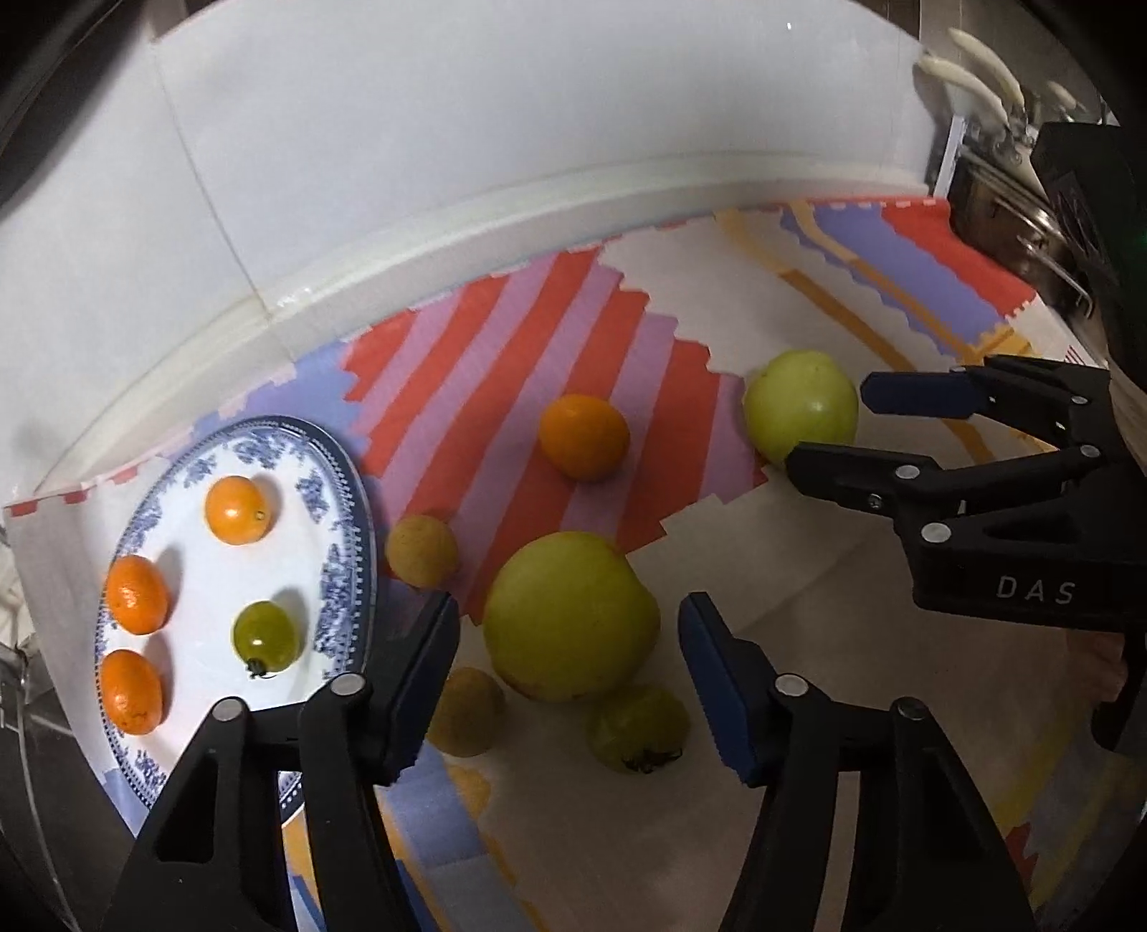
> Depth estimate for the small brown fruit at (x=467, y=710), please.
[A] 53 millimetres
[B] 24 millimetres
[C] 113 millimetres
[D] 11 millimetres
C
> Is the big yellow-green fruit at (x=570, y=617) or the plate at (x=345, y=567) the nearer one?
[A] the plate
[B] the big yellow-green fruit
B
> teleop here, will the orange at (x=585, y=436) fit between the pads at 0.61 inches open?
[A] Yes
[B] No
B
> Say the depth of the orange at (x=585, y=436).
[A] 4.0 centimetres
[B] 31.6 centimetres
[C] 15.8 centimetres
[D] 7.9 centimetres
C
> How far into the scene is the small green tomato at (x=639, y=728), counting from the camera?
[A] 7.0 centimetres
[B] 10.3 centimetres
B
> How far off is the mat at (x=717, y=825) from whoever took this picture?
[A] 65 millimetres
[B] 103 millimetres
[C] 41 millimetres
B
